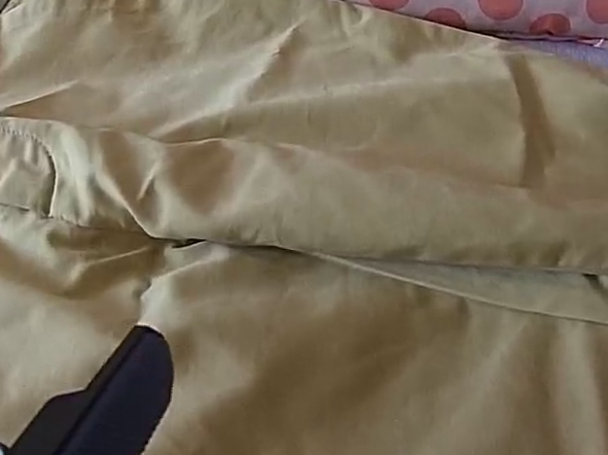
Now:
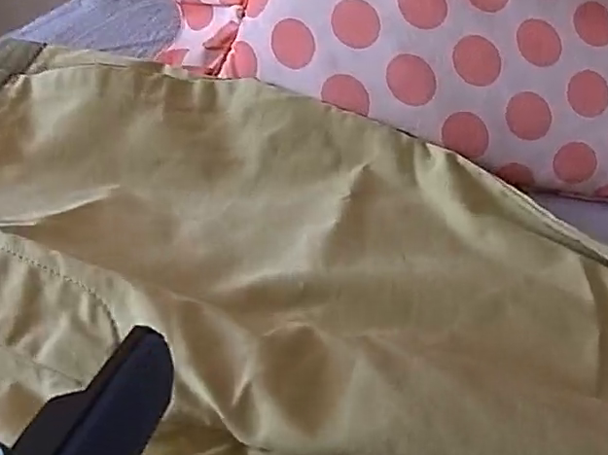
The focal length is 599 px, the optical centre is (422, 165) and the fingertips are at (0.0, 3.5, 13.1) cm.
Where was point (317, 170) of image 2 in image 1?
[250, 39]
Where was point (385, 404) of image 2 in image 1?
[277, 184]
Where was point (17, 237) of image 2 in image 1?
out of view
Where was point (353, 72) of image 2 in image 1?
out of view
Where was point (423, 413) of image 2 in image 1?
[310, 187]
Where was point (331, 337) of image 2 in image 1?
[237, 144]
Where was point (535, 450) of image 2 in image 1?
[425, 214]
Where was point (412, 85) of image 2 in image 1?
out of view
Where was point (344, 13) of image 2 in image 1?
out of view
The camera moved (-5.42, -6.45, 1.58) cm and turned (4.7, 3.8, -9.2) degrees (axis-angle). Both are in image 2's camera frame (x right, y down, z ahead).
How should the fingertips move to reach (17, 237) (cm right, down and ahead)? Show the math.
Same point in image 1: out of view, so can't triangulate
Depth ≈ 18.5 cm
Right of the camera ≈ -15.1 cm
Down from the camera ≈ 2.7 cm
Offset = (right, down, depth) - fingertips = (-15.1, 2.7, 18.5) - (0.0, 3.5, 13.1) = (-15.1, -0.8, 5.4) cm
Is that point where the fingertips would close? no
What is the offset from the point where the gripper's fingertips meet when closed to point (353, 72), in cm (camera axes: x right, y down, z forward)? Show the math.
Same point in image 1: out of view, so can't triangulate
Depth ≈ 32.7 cm
Right of the camera = (x - centre x) · depth / focal length = (353 - 422) · 32.7 / 599 = -3.8 cm
Down from the camera = (y - centre y) · depth / focal length = (72 - 165) · 32.7 / 599 = -5.1 cm
Offset = (right, down, depth) - fingertips = (-3.8, -5.1, 32.7) - (0.0, 3.5, 13.1) = (-3.8, -8.6, 19.6) cm
Is that point where the fingertips would close? no
